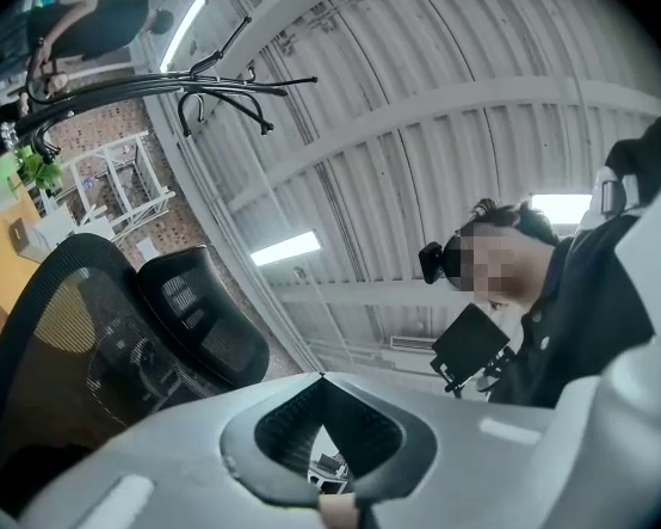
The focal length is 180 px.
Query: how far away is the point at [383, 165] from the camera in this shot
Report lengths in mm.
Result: Looks like 1579 millimetres.
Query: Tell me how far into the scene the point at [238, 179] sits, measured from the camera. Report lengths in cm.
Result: Its depth is about 239.2 centimetres.
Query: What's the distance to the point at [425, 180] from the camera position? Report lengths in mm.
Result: Estimated at 1476 millimetres.
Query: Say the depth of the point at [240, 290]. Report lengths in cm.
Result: It's 286.7 centimetres away.
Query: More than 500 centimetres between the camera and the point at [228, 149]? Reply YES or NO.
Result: NO
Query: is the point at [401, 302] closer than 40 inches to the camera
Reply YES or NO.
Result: NO
